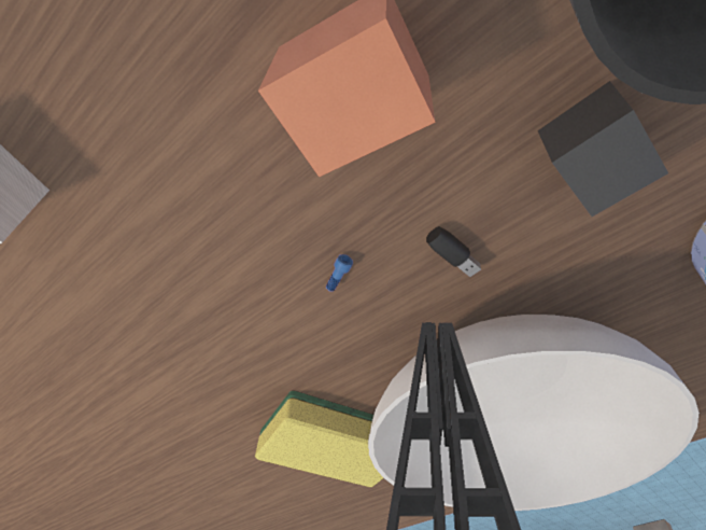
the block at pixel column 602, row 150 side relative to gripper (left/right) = right
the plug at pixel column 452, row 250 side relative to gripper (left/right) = right
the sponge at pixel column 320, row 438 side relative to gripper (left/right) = left
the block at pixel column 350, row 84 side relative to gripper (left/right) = left
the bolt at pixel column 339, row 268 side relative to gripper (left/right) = left
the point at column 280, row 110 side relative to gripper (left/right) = left
